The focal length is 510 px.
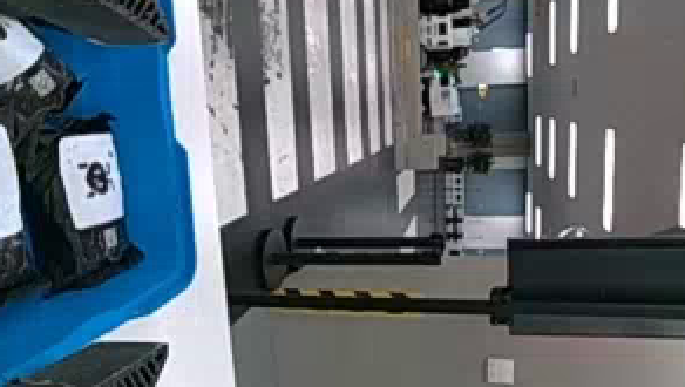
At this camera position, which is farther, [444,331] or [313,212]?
[313,212]

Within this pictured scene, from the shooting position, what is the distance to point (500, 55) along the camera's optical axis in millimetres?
10227

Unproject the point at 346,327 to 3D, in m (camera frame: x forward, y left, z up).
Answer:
(2.611, -0.020, -0.688)

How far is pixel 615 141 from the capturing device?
18.630 ft

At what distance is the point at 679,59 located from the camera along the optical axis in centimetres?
409.4

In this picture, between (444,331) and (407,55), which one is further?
(407,55)

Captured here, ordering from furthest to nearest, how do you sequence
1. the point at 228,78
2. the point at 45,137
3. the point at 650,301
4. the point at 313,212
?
the point at 313,212 > the point at 228,78 > the point at 650,301 > the point at 45,137

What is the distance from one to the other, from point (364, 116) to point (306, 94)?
1.736 m

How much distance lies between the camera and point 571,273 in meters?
1.625

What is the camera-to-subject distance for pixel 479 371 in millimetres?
2456

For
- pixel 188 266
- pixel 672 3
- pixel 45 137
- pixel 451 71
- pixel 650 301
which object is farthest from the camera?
pixel 451 71

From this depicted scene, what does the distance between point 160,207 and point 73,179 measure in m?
0.079

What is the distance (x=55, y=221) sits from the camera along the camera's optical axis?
13.98 inches

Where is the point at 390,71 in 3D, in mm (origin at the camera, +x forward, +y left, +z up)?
(6362, -608, 1534)

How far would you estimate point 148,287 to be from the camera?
1.306 ft

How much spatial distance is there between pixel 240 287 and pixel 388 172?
4.086m

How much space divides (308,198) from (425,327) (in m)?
1.239

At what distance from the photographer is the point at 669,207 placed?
4.220m

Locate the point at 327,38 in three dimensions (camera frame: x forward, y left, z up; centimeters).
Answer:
(374.0, 11.0, 114.3)

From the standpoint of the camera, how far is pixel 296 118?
10.250 ft

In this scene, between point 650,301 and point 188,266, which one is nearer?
point 188,266

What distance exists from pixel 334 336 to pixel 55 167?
7.912 ft

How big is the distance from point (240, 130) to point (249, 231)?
1.609 ft
